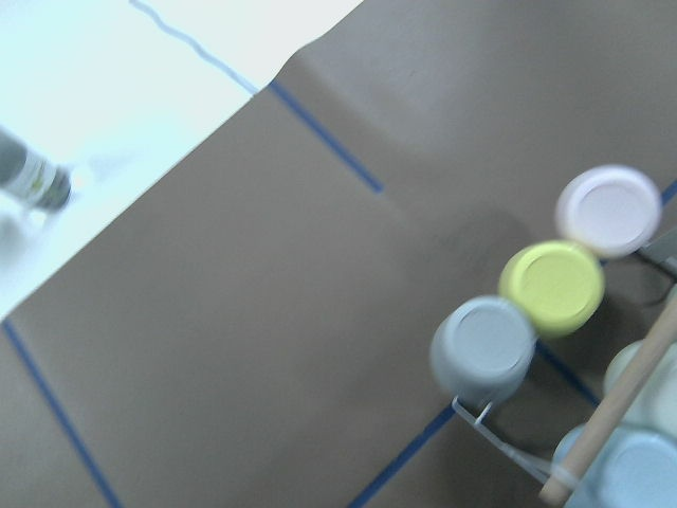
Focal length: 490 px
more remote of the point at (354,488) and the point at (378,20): the point at (378,20)
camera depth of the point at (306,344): 0.502 metres
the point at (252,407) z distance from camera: 0.494 metres
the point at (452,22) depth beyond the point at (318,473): 0.109 metres
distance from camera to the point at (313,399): 0.487 metres
